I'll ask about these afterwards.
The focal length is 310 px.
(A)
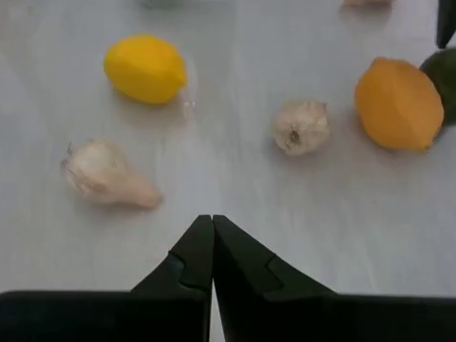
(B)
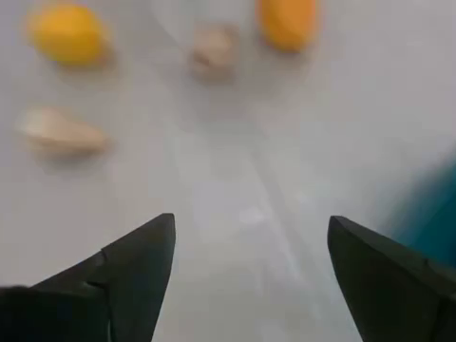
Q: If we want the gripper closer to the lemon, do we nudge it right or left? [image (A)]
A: Left.
